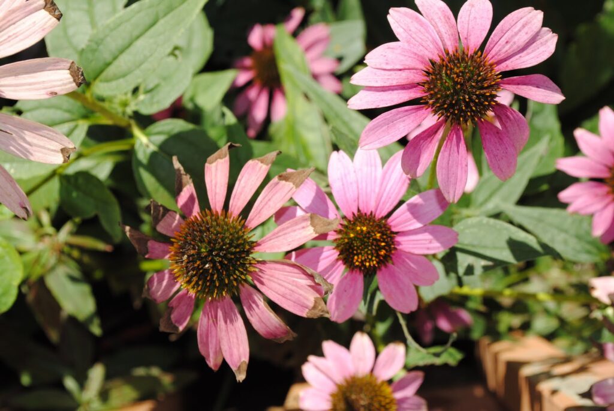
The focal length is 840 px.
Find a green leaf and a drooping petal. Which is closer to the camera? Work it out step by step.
Green leaf: at (561, 231), depth ≈ 36.0 cm
Drooping petal: at (391, 126), depth ≈ 29.0 cm
Comparison: 29.0 < 36.0
Answer: drooping petal
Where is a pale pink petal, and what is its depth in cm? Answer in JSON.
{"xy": [232, 337], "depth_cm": 30.2}
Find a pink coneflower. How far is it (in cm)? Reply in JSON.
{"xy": [232, 260], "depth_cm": 31.2}
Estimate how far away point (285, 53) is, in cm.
40.6
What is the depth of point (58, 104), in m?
0.335
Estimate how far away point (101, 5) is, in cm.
34.8
